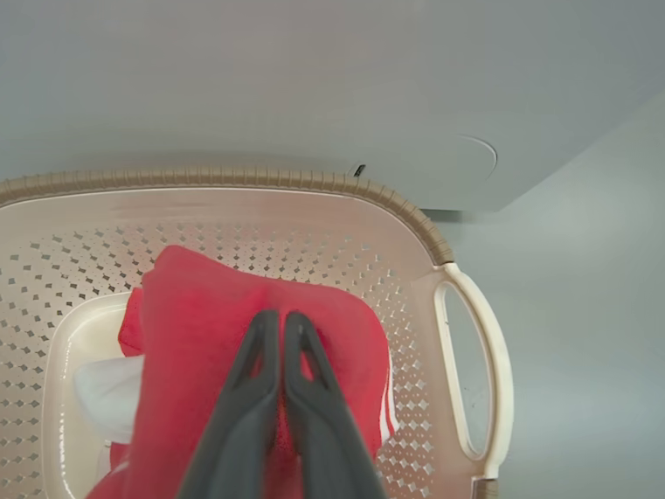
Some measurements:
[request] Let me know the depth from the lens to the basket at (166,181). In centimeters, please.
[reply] 21.6 cm
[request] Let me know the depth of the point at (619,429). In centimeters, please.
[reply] 38.3 cm
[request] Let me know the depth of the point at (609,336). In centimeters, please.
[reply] 41.3 cm
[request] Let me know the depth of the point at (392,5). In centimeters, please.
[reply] 17.8 cm
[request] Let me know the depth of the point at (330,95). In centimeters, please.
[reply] 23.0 cm
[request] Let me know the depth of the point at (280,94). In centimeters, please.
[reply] 22.4 cm
